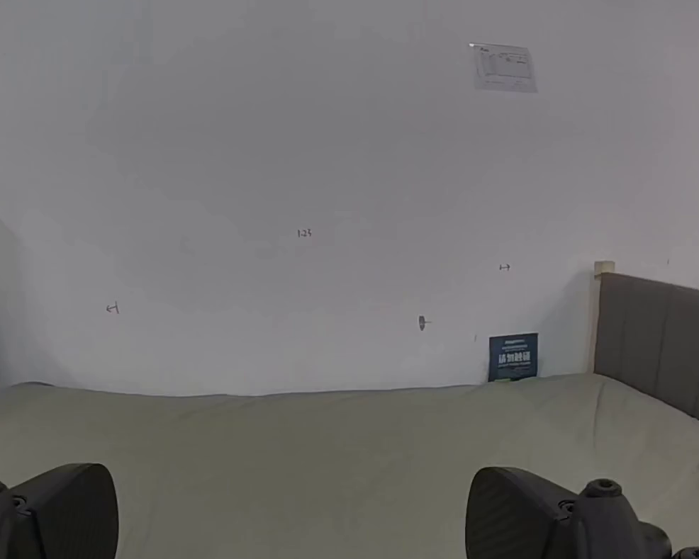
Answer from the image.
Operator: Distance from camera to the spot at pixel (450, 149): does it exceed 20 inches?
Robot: yes
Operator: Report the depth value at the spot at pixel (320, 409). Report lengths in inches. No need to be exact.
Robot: 39 inches
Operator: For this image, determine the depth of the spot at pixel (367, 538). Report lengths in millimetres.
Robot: 519 millimetres
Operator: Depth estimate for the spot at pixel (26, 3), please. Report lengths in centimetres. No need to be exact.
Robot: 97 centimetres
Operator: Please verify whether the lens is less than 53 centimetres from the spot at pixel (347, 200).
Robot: no
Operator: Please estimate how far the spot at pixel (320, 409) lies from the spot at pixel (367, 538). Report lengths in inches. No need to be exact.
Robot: 19 inches
